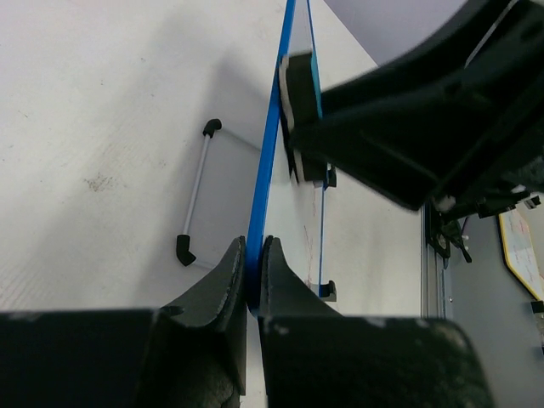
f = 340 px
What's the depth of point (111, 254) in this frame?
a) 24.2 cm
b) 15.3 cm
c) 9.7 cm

a)

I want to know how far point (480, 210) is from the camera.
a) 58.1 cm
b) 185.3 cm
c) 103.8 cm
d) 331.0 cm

a)

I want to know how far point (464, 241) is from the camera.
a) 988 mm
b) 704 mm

b)

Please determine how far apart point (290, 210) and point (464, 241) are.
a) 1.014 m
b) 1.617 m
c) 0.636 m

c)

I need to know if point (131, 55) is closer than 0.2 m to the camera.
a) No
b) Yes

a)

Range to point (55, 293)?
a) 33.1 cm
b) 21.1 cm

b)

